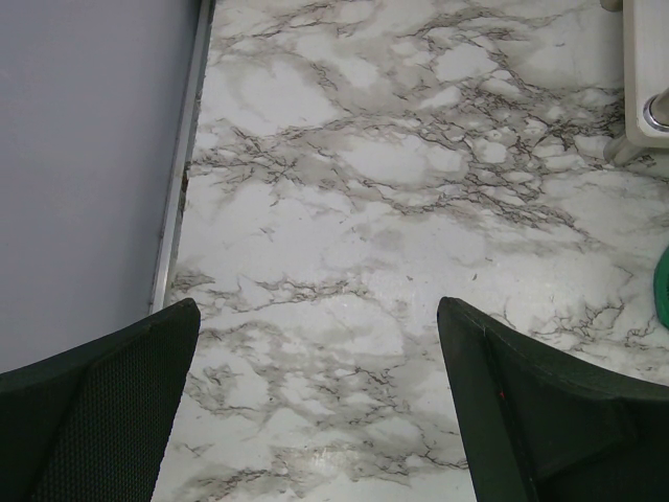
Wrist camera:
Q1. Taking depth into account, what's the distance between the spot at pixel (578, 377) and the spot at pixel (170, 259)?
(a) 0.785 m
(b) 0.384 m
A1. (b)

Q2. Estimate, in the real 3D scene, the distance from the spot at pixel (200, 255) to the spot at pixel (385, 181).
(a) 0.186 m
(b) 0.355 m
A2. (a)

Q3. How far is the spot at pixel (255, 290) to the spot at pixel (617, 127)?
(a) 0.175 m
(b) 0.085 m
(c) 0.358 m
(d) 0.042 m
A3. (c)

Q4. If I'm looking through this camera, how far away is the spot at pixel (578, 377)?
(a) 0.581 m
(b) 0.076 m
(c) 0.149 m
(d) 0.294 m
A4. (b)

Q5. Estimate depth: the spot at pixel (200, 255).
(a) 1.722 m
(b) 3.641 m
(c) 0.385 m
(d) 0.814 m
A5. (c)

